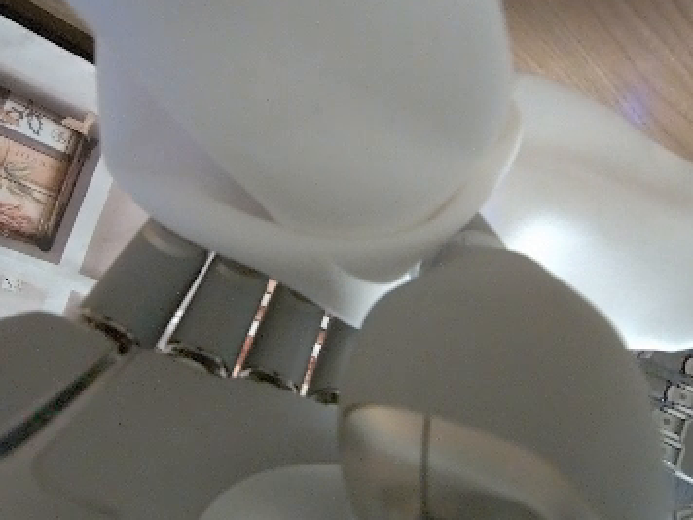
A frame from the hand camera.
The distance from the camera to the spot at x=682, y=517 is 32.6 cm.
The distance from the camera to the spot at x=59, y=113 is 40.9 cm.
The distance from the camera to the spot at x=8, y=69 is 38.4 cm.
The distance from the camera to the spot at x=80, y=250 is 43.3 cm.
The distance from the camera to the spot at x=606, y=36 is 21.2 cm.
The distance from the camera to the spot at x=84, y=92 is 41.5 cm.
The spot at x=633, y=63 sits 22.2 cm from the camera.
